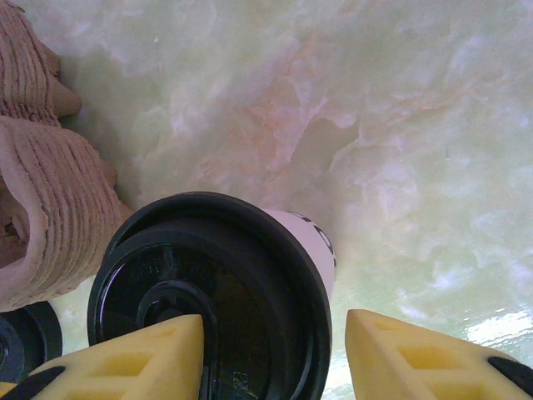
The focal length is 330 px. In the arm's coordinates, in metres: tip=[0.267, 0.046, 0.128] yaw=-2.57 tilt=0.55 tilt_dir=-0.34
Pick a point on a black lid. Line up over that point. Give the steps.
Black lid: at (208, 254)
Going straight down, the gripper lands at: (274, 327)
Error right in the picture ~ -0.016 m
Error up in the picture ~ 0.022 m
Picture right, in the arm's axes = (cos(yaw), sin(yaw)) = (cos(-2.57), sin(-2.57)) = (-0.841, -0.541)
Picture up, in the arm's axes = (-sin(yaw), cos(yaw)) = (0.541, -0.841)
Move = error right * picture right + error up * picture up = -0.016 * (-0.841, -0.541) + 0.022 * (0.541, -0.841) = (0.025, -0.010) m
Target = tip + move = (0.267, 0.046) + (0.025, -0.010) = (0.292, 0.036) m
Length of the move = sqrt(0.025**2 + (-0.010)**2) = 0.027 m
Lined up before moving (within 0.02 m)? 0.027 >= 0.02, so no
